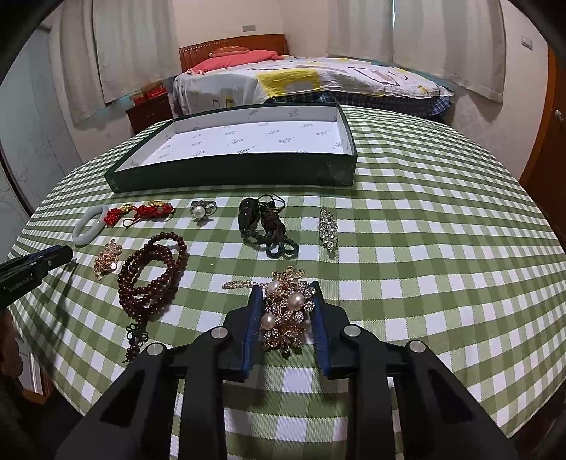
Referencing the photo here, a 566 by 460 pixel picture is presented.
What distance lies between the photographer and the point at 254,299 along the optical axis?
104mm

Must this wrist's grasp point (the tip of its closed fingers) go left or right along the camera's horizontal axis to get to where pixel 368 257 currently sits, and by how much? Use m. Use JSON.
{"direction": "right", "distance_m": 0.058}

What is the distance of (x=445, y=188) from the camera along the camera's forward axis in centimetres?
20.0

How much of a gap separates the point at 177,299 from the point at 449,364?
0.185m

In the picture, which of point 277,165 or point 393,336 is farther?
point 277,165

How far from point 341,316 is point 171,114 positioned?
240.1cm

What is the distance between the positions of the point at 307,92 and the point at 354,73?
0.345 m

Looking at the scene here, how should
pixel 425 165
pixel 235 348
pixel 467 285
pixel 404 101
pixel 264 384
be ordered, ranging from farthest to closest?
pixel 404 101 > pixel 425 165 > pixel 467 285 > pixel 264 384 > pixel 235 348

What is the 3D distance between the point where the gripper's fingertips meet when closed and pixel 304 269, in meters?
0.024

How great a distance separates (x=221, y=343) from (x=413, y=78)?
155.8 cm

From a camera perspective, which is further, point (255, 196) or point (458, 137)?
point (458, 137)

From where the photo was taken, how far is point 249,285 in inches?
5.50

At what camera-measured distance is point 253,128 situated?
1.086 feet

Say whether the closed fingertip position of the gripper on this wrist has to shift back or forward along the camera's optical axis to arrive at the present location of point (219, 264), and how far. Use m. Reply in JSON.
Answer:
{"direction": "forward", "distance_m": 0.024}

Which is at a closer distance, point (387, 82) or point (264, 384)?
point (264, 384)

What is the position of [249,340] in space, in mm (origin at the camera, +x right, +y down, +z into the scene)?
(-14, 40, 76)

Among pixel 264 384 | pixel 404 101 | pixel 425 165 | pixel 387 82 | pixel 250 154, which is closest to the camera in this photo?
pixel 264 384

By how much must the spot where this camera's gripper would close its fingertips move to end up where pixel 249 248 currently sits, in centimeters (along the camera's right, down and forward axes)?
(-2.8, -2.8, 3.2)

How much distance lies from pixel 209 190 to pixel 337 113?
252mm

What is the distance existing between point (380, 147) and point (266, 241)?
223 mm

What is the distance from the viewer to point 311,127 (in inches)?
12.52

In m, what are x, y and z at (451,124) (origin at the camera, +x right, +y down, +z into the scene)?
(1.230, -0.839, 1.097)

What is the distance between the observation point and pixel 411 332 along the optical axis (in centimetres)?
10.7

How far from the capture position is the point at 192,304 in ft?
0.430

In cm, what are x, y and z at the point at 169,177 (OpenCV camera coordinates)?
(-13.3, -6.9, 21.8)

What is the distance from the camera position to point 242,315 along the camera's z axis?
9.1 cm

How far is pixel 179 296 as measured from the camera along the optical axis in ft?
0.445
